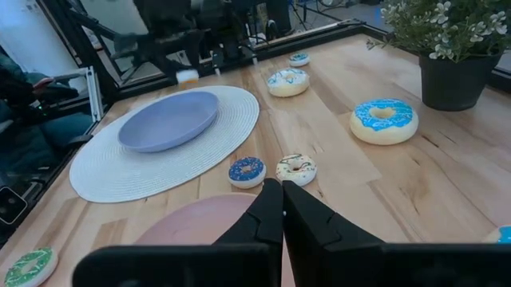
In this photo, the way the blue-iced donut at x=247, y=171 must go, left or right, to reach the green donut at x=24, y=275 is left.
The sideways direction that takes the gripper away from the plant pot at x=455, y=80 is left.
The answer for where the blue-iced donut at x=247, y=171 is vertically in the image relative to the green donut at x=24, y=275 is up.
